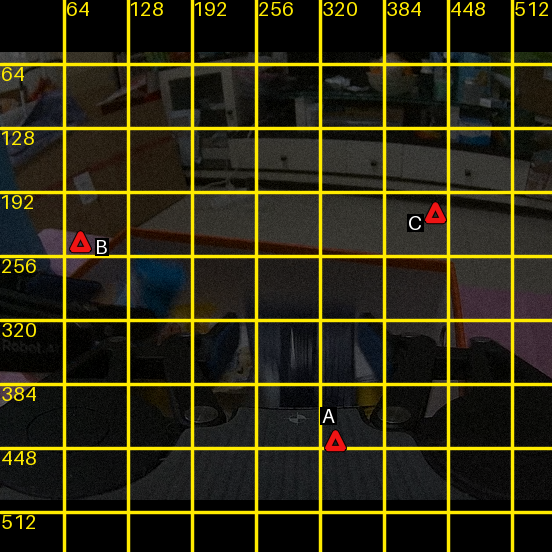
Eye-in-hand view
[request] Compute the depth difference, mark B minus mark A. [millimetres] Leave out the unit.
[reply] 441
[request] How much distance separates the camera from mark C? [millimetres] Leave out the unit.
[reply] 1222
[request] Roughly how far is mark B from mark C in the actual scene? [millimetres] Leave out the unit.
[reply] 1254
